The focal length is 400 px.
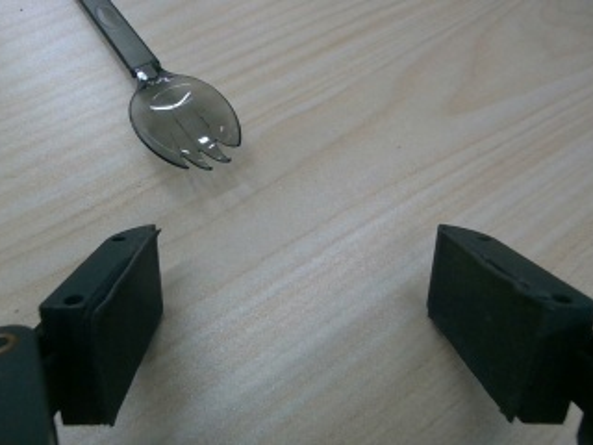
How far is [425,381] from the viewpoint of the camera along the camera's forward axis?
103 millimetres

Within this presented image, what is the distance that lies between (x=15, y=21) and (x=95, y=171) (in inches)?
3.55

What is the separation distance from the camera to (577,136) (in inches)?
5.88

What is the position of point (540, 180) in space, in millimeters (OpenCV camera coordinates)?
(80, -14, 138)

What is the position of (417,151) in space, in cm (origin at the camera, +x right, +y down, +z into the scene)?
(4.1, -2.4, 14.0)

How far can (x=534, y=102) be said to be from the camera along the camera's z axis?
15.6cm

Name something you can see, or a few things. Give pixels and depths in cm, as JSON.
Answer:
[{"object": "dark plastic spork", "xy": [186, 117], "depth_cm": 12.7}]

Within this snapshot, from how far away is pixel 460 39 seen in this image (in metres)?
0.171

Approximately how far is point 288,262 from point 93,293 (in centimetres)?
6.1

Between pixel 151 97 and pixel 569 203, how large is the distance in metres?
0.140

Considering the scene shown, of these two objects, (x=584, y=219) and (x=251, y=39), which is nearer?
(x=584, y=219)

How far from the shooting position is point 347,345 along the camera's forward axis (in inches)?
4.14

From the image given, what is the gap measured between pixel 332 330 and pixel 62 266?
77 millimetres

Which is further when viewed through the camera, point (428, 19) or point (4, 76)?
point (428, 19)

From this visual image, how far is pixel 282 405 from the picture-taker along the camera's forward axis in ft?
0.317

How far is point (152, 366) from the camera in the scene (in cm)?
9.8

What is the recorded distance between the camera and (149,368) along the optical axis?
0.319 feet

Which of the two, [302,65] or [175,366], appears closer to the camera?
[175,366]
